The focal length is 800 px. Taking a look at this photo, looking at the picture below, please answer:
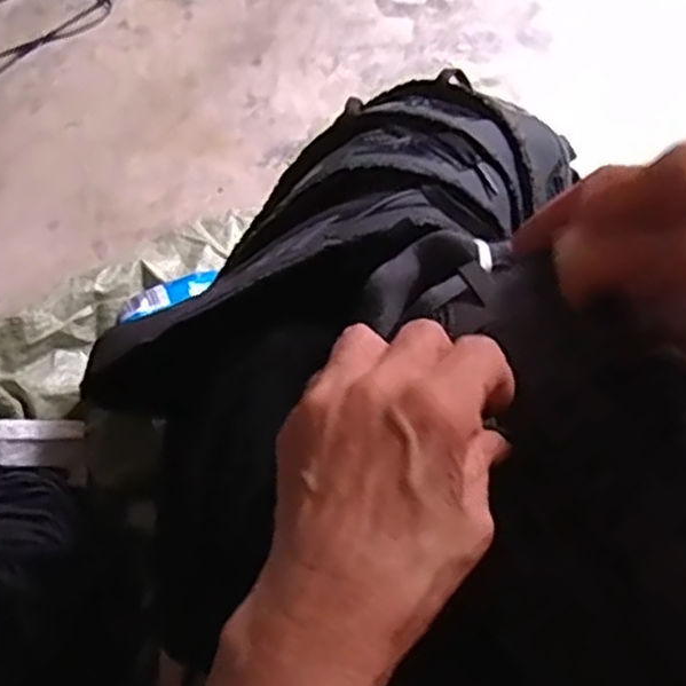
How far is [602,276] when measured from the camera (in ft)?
1.060

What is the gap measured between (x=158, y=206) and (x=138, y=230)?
0.045 m

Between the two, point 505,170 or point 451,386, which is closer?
point 451,386

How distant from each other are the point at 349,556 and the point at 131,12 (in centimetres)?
125.8

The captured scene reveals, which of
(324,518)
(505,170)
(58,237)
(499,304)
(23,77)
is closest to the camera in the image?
(324,518)

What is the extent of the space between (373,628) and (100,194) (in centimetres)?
96.7

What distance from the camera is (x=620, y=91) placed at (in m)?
1.243

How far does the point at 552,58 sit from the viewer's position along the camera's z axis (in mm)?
1239

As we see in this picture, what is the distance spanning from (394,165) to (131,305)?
1.288 ft

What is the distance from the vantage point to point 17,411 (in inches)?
32.82

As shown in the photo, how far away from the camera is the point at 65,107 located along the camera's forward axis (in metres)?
1.178

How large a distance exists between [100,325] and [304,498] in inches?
26.95

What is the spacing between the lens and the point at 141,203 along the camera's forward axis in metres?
1.077

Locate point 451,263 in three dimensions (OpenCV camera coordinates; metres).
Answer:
(0.053, -0.038, 0.389)

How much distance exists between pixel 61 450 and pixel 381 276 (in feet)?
1.924

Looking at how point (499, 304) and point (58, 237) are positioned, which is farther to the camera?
point (58, 237)

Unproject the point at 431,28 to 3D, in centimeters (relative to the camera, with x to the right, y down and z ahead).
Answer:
(13.9, -49.7, 128.7)

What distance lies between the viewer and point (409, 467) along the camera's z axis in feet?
0.811

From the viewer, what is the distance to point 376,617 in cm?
23.2

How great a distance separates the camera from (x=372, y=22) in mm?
1289

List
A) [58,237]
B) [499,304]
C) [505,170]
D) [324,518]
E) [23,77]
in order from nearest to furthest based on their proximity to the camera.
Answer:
1. [324,518]
2. [499,304]
3. [505,170]
4. [58,237]
5. [23,77]

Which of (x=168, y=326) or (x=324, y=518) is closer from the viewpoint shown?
(x=324, y=518)

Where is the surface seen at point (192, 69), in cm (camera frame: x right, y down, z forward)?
(-22.9, -41.6, 123.2)
